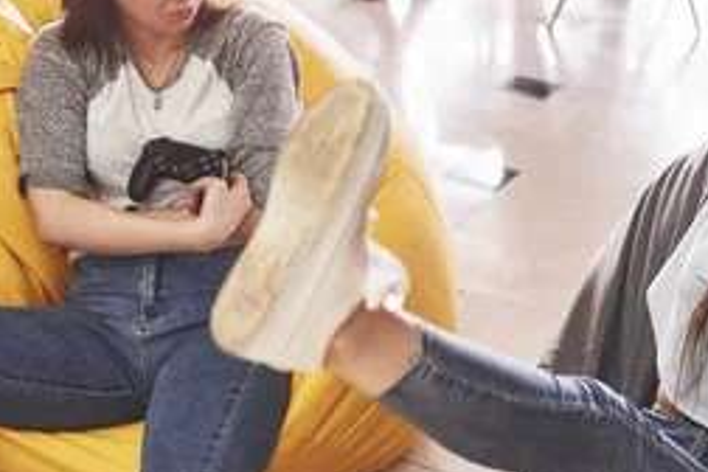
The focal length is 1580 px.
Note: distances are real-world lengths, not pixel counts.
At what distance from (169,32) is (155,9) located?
0.06 meters

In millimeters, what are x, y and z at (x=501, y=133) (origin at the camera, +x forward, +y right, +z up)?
(4081, 381, 265)

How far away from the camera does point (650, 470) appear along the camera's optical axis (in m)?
1.71

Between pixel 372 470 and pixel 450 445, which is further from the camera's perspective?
pixel 372 470

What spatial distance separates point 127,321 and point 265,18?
49 cm

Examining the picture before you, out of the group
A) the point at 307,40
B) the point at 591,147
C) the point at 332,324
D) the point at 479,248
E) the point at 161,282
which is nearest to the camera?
the point at 332,324

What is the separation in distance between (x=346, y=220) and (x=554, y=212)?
7.33ft

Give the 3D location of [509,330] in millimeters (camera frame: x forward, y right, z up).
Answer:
(3066, 304, -183)

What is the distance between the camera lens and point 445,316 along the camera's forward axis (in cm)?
260

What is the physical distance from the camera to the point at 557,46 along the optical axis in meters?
4.77

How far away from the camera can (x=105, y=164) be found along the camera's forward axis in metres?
2.36

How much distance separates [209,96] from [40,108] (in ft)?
0.78

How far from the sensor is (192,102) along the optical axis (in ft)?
7.72

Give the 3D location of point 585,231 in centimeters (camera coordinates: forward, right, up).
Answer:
(354, 52, 1)

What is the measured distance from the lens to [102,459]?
7.49 feet

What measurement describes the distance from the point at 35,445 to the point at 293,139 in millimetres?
980

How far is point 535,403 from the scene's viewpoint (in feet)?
5.15

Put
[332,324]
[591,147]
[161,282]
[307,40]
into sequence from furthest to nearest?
1. [591,147]
2. [307,40]
3. [161,282]
4. [332,324]

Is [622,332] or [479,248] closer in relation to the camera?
[622,332]

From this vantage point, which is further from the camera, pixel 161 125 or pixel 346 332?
pixel 161 125

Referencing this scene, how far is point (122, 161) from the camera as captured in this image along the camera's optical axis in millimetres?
2352

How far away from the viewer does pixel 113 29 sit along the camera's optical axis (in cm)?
235

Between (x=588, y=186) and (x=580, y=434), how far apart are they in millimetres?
2213
